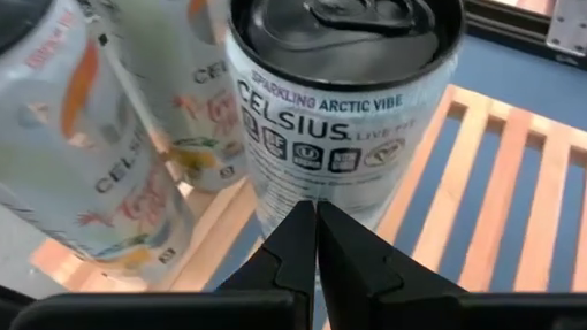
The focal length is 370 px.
* **more remote of the spot at [115, 224] and the spot at [559, 47]:** the spot at [559, 47]
* **camera range to the spot at [288, 261]:** 0.069 metres
* **the spot at [115, 224]–the spot at [441, 283] distance:** 0.124 metres
* **farther one between the spot at [455, 317] and the spot at [458, 99]:** the spot at [458, 99]
* **depth to the spot at [282, 261]:** 0.069 metres
* **distance camera to the spot at [441, 283]:** 0.062 metres
* **Euclidean the spot at [455, 317]–the spot at [559, 47]:** 0.648 metres
